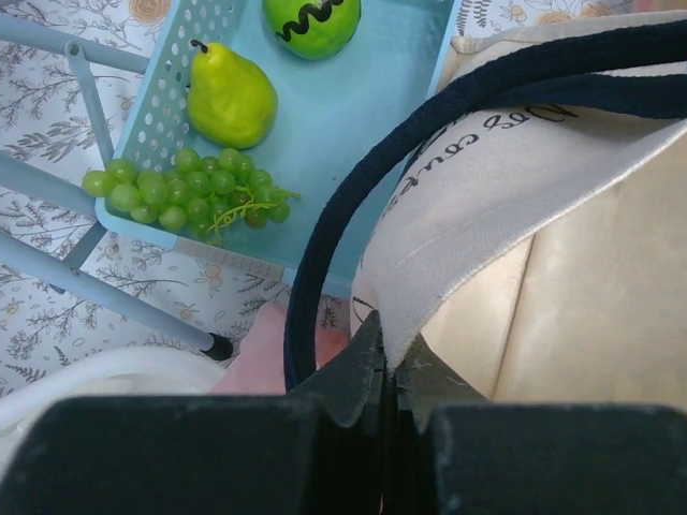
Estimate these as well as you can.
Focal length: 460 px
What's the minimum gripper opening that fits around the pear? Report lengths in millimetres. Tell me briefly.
Best guess: 68 millimetres.
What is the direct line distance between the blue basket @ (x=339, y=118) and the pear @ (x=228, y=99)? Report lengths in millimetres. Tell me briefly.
About 102 millimetres, straight-line.
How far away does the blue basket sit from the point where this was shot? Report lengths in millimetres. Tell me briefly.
The blue basket sits about 418 millimetres away.
